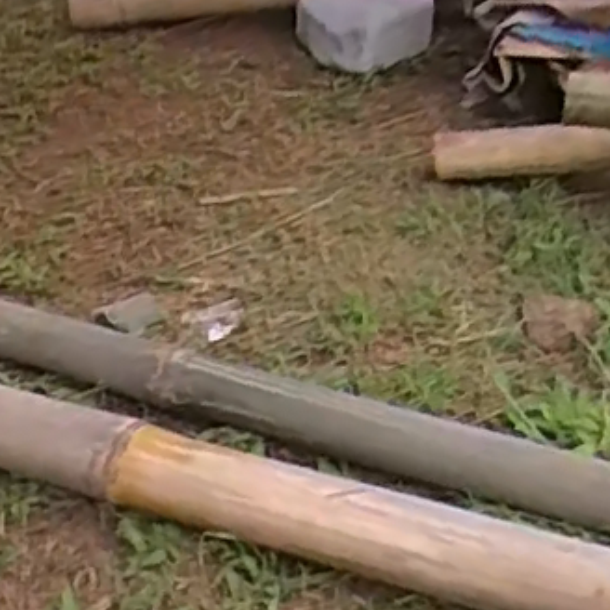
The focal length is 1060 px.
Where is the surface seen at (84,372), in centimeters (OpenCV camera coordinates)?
(-22.3, 6.9, 105.7)

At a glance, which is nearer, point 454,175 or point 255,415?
point 255,415

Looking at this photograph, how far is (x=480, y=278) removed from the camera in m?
1.210

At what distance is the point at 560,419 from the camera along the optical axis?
994mm

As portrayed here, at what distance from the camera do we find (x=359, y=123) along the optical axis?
1.540 meters

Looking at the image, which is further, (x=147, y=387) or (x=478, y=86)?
(x=478, y=86)

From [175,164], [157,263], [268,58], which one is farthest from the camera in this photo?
[268,58]

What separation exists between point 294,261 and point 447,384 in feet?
0.924

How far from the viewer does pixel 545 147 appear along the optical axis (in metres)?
1.303

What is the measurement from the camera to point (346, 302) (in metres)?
1.175

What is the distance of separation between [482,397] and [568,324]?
12.8 cm

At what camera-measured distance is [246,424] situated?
1.004 meters

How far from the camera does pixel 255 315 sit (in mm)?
1179

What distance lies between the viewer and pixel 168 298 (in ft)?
3.982

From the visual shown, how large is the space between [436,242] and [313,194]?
198 mm

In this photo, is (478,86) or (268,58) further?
(268,58)

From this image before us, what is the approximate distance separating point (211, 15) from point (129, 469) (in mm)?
1131

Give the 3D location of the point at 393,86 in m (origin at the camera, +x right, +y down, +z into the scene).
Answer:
(0.135, -0.336, 1.641)

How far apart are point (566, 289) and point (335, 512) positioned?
470 mm

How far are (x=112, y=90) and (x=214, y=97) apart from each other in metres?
0.201

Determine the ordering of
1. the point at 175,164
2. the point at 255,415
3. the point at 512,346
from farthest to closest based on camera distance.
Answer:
the point at 175,164, the point at 512,346, the point at 255,415

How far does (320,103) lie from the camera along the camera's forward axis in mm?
1599

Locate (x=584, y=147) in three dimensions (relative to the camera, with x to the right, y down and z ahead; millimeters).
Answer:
(334, -188, 1290)
